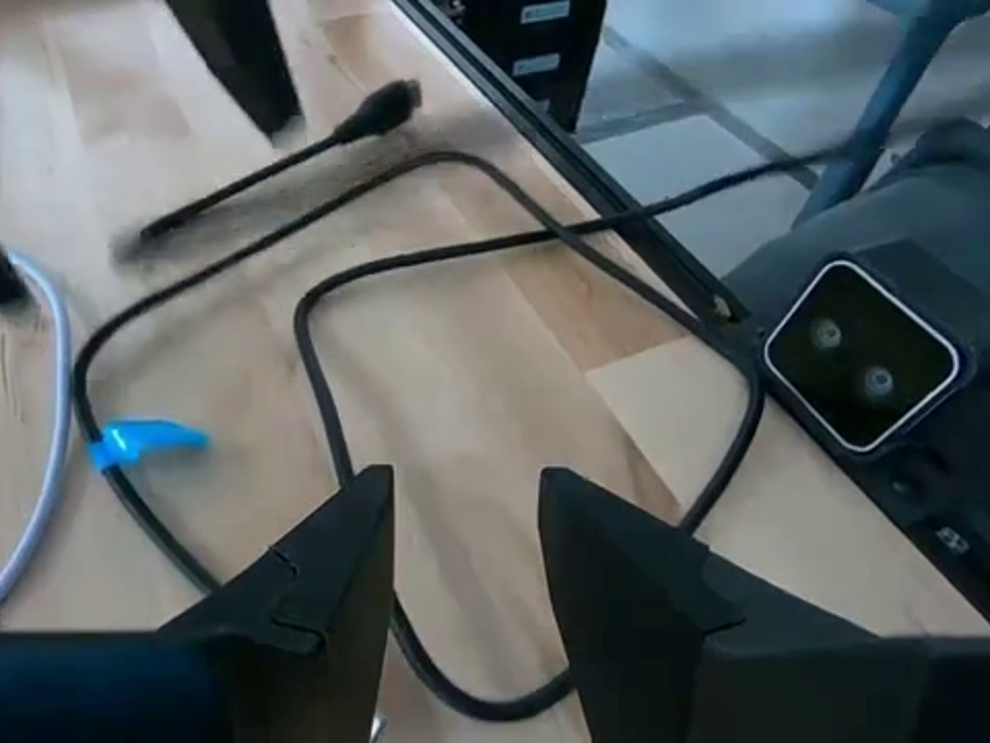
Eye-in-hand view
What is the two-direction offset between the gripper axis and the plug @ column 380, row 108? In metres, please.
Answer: 0.025 m to the left; 0.068 m up
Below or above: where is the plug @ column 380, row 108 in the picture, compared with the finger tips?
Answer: above
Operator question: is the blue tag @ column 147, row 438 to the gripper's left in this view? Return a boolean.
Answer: true
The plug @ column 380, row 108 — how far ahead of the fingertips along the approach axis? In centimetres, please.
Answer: about 24.9 cm
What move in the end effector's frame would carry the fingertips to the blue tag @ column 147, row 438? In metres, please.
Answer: 0.086 m to the left; 0.027 m down; 0.078 m forward
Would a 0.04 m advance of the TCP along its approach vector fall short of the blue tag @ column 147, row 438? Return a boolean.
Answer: true
